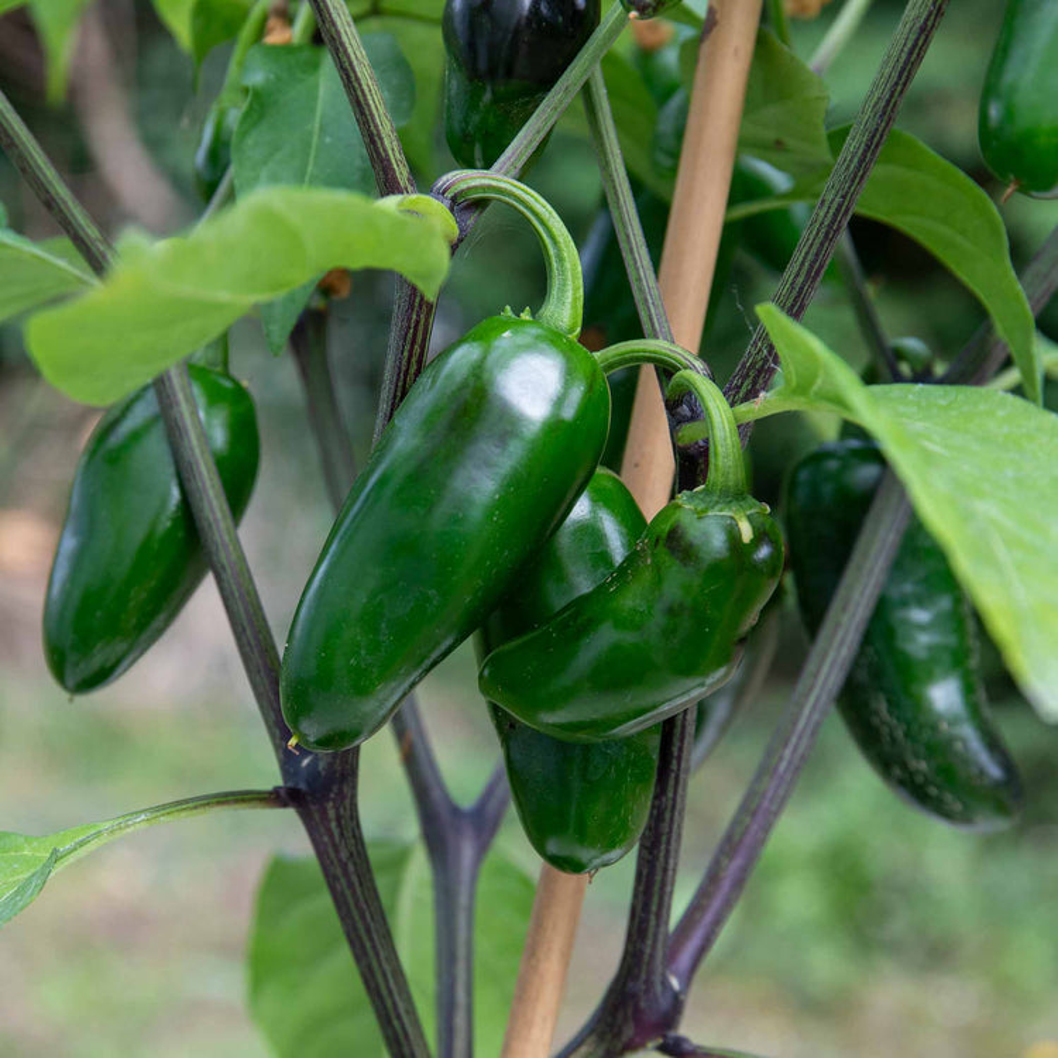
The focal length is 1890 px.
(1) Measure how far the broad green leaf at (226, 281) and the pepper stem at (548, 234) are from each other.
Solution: About 65 millimeters.
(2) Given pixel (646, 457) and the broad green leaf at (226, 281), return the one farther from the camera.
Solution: Pixel (646, 457).
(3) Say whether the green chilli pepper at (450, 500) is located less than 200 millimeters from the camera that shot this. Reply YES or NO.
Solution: NO.
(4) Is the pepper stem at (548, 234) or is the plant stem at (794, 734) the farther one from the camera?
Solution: The plant stem.
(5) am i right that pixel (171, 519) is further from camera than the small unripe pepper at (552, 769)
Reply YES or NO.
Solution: YES.
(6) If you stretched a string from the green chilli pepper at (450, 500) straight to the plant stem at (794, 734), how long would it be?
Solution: About 104 millimeters.
